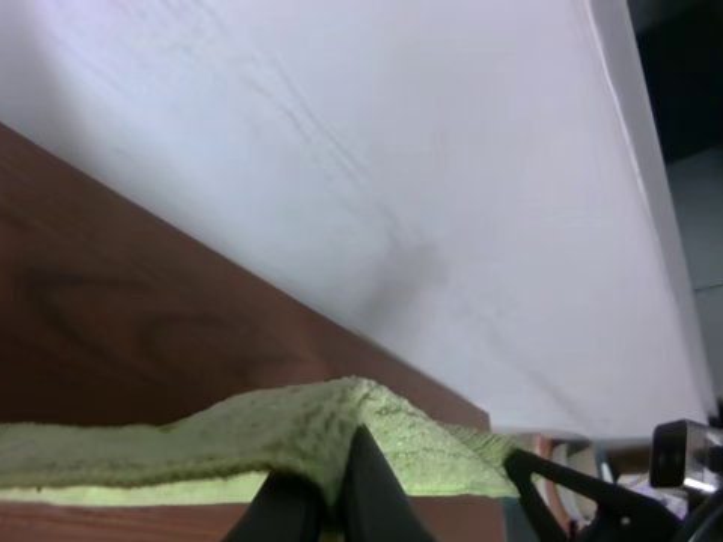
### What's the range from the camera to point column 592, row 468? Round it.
50 inches

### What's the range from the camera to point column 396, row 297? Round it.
24 inches

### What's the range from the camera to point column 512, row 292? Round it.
25 inches

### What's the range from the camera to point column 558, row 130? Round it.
16 inches

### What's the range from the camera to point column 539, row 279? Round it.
24 inches

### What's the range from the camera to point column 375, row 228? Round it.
20 inches

